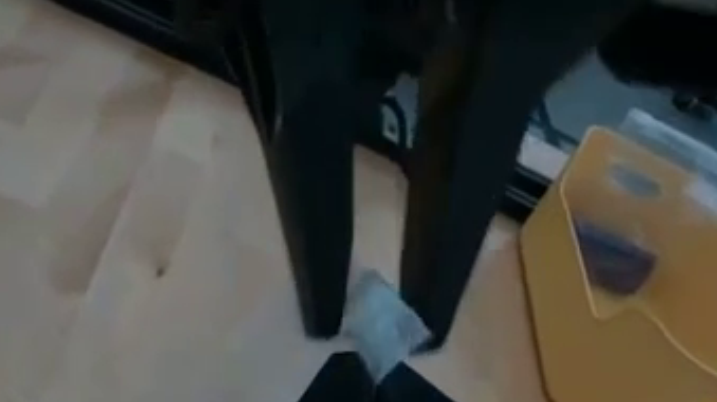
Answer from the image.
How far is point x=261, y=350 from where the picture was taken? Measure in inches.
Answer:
That's 16.8 in.
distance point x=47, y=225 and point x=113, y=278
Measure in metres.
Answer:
0.053 m
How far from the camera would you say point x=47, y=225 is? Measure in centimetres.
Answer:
The camera is 40.9 cm from point x=47, y=225.
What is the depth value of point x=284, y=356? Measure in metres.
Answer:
It's about 0.433 m away.
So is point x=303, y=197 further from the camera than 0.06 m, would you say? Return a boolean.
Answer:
true
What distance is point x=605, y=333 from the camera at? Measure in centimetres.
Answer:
The camera is 49.1 cm from point x=605, y=333.
